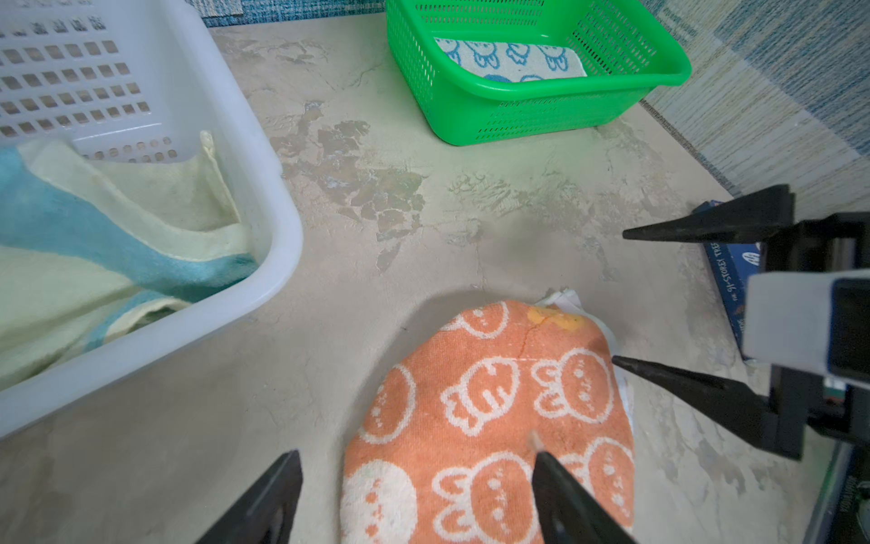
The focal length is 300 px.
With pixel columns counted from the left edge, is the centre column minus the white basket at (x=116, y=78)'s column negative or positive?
positive
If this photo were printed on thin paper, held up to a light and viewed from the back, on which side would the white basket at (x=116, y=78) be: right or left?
right
